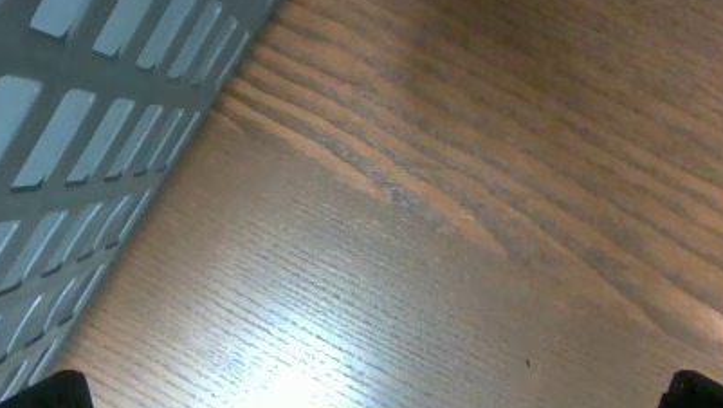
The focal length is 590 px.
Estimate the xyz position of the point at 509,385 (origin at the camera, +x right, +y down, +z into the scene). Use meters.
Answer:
(0.068, 0.084, 0.270)

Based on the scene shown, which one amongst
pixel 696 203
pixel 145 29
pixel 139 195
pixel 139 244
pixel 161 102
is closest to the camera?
pixel 145 29

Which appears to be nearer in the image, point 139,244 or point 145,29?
point 145,29

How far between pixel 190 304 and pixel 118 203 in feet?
0.300

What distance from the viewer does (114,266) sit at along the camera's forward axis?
287 millimetres

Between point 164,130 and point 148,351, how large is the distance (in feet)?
0.430

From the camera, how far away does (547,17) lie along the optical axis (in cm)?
26.2

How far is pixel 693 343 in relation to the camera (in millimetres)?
261

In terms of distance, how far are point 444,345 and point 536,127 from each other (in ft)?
0.356

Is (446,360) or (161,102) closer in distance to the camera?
(161,102)

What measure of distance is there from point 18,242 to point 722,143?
0.894 feet

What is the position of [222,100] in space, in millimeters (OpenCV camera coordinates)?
(-66, -49, 278)

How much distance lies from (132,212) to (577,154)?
0.192 m

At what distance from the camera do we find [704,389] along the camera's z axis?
8.2cm

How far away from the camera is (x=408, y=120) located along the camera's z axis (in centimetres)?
27.0

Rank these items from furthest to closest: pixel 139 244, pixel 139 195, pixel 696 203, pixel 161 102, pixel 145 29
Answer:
pixel 139 244 → pixel 696 203 → pixel 139 195 → pixel 161 102 → pixel 145 29

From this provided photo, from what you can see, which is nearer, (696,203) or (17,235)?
(17,235)

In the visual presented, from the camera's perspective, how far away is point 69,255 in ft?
0.635

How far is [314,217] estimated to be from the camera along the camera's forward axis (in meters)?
0.276

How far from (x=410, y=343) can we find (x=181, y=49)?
0.167 meters

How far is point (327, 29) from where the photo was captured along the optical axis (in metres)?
0.272

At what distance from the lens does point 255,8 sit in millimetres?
220

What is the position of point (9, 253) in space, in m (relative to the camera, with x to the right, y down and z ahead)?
(-0.091, 0.013, 0.151)
